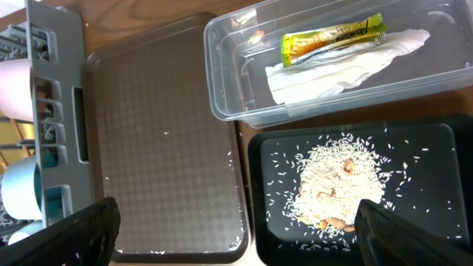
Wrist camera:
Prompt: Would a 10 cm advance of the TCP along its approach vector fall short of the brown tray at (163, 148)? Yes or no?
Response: yes

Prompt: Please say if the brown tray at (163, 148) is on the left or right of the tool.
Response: Looks like left.

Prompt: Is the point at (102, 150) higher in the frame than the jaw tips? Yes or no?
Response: Yes.

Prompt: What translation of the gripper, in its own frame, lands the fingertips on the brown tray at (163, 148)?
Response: Shift 12.7 cm left, 13.2 cm down and 30.0 cm forward.

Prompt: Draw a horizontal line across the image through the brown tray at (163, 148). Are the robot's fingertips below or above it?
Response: In the image, the robot's fingertips are below the brown tray at (163, 148).

